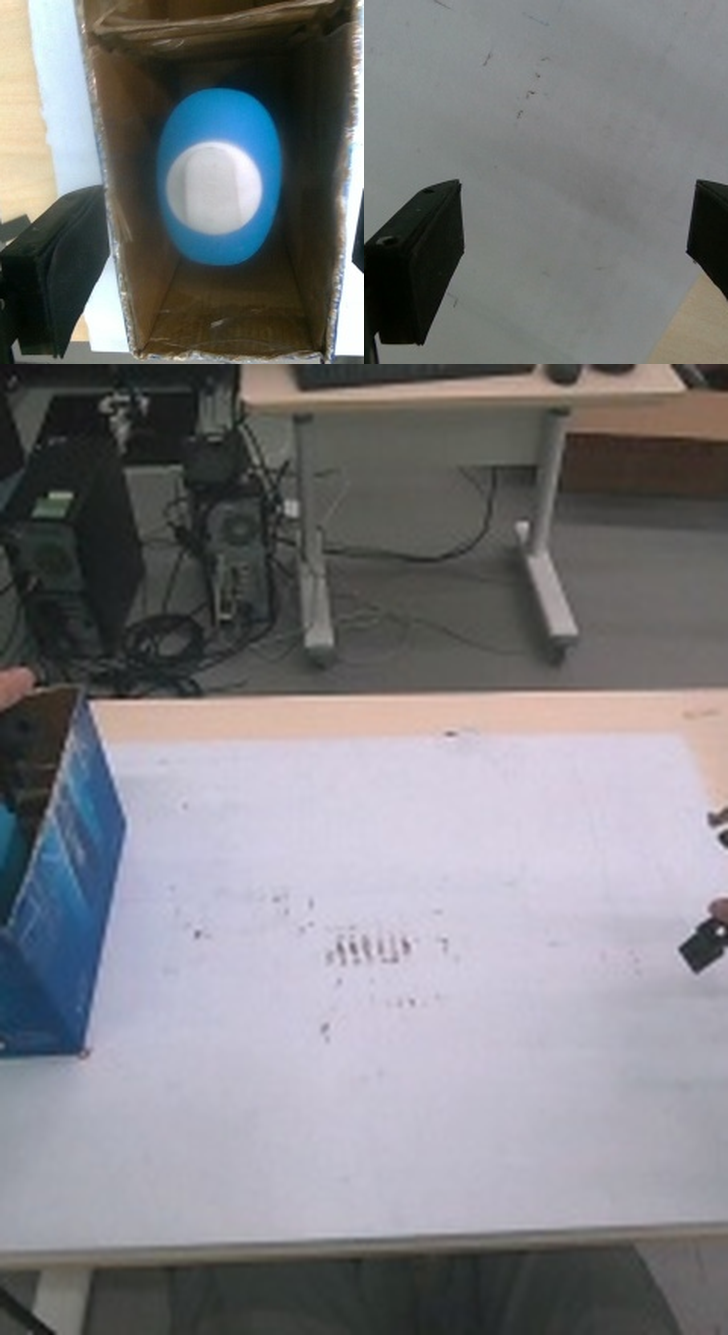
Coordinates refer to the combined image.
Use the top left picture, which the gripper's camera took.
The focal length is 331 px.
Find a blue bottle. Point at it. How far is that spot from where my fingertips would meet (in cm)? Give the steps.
Where the fingertips would meet: pixel (225, 204), depth ≈ 11.4 cm
Blue bottle: pixel (219, 187), depth ≈ 10.6 cm
Ahead = object depth - fingertip depth = 10.6 - 11.4 = -0.8 cm
Right of the fingertips ≈ -0.3 cm
Down from the fingertips ≈ -0.6 cm
Total distance = √(ahead² + right² + down²) = √((-0.8)² + (-0.3)² + (-0.6)²) = 1.0 cm
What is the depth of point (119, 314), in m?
0.36
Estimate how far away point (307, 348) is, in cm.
16.1
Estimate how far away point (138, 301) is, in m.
0.17
